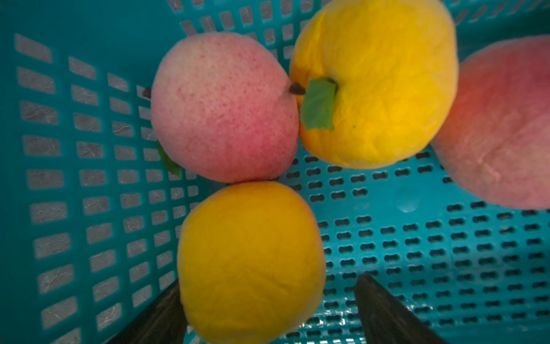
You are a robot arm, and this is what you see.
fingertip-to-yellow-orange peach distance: 3.3cm.
